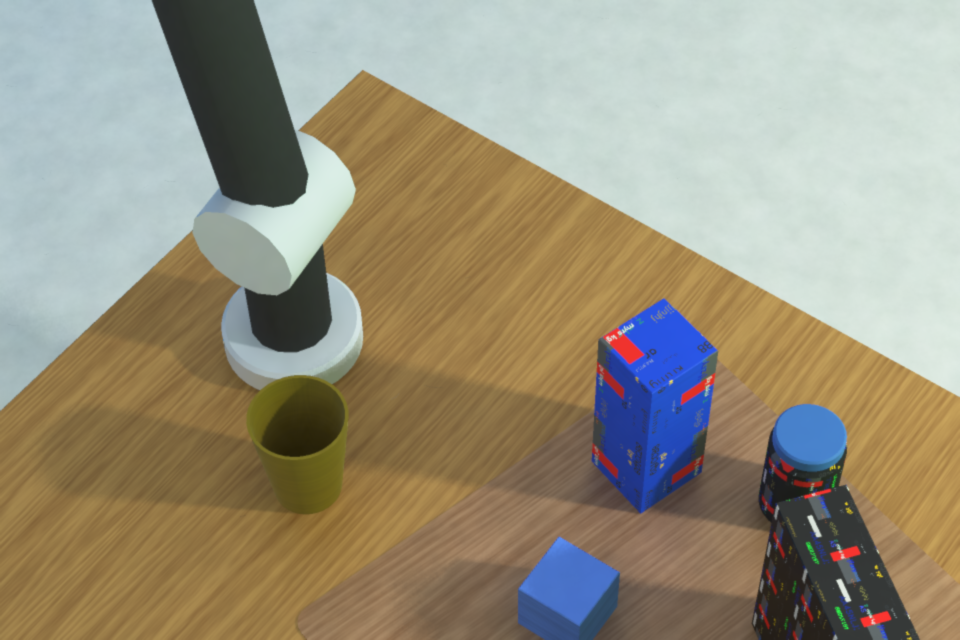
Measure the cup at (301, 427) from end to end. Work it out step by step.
True size ≈ 12.7 cm
Endpoints: (280, 378), (333, 502)
Size in the image = √((333 - 280)² + (502 - 378)²) = 135 px
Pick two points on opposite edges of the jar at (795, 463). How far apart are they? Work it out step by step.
True size ≈ 6.7 cm
Endpoints: (765, 458), (841, 472)
Size in the image = √((841 - 765)² + (472 - 458)²) = 77 px
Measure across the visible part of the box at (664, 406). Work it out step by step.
True size ≈ 10.0 cm
Endpoints: (595, 402), (709, 409)
Size in the image = √((709 - 595)² + (409 - 402)²) = 114 px
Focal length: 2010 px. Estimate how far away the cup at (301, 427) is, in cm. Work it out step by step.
Distance from the camera = focal length × true size / size in the image = 2010 × 12.7 / 135 = 189.1 cm
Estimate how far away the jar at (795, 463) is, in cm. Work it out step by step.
Distance from the camera = focal length × true size / size in the image = 2010 × 6.7 / 77 = 174.9 cm
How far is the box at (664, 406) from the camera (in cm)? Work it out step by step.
Distance from the camera = focal length × true size / size in the image = 2010 × 10.0 / 114 = 176.3 cm
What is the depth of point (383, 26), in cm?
314.2
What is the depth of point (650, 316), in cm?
172.2
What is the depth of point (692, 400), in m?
1.734
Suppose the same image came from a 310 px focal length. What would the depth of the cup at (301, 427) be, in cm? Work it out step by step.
Distance from the camera = focal length × true size / size in the image = 310 × 12.7 / 135 = 29.2 cm
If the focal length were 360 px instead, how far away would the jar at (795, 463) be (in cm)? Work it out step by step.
Distance from the camera = focal length × true size / size in the image = 360 × 6.7 / 77 = 31.3 cm
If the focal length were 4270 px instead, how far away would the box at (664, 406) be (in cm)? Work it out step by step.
Distance from the camera = focal length × true size / size in the image = 4270 × 10.0 / 114 = 374.6 cm
